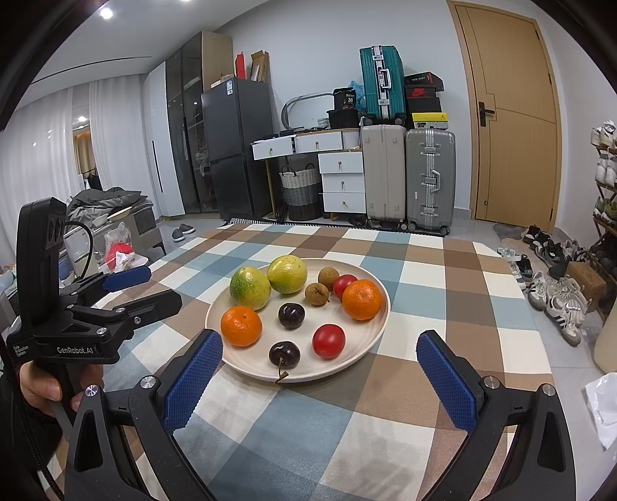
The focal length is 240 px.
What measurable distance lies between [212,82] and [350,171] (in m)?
1.758

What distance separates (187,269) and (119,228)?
2.120 feet

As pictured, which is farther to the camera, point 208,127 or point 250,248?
point 208,127

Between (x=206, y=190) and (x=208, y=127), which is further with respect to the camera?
(x=206, y=190)

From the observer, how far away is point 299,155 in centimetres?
211.1

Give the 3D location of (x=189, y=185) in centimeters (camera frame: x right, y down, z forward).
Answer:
(-156.6, -98.2, 239.9)

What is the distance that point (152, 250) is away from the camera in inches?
65.23

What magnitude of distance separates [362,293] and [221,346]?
0.154 m

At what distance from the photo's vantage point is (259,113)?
72.77 inches

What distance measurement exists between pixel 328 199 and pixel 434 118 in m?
1.021

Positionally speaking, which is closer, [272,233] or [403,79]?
[272,233]

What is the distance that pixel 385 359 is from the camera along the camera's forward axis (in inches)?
7.84

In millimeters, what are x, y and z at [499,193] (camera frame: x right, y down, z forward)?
(1506, -625, 1508)

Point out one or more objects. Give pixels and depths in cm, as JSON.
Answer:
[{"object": "cream plate", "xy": [363, 335], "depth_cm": 22.3}]

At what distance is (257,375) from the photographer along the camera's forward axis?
164 mm

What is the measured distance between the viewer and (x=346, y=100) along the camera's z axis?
1370 mm

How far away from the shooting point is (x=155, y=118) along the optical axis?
2090 millimetres

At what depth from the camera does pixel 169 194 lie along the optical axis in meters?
2.623
